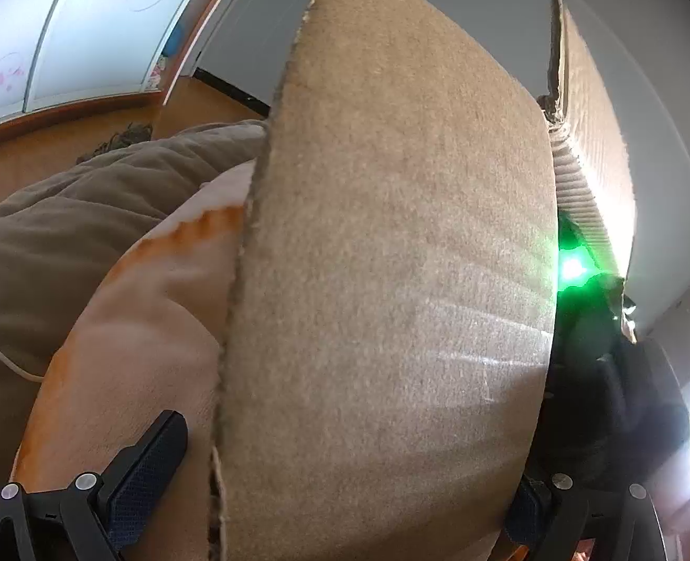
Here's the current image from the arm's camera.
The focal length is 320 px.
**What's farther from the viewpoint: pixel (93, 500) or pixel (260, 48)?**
For pixel (93, 500) versus pixel (260, 48), the deeper object is pixel (260, 48).

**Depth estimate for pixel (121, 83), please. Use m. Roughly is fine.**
The distance between the lens and pixel (121, 83) is 1.2 m.

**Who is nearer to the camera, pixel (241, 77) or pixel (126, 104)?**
In the comparison between pixel (241, 77) and pixel (126, 104), the closer to the camera is pixel (126, 104).

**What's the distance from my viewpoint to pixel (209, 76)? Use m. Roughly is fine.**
From the viewpoint of this photo, pixel (209, 76) is 2.3 m away.

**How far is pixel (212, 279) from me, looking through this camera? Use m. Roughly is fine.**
The camera sees pixel (212, 279) at a depth of 0.2 m.

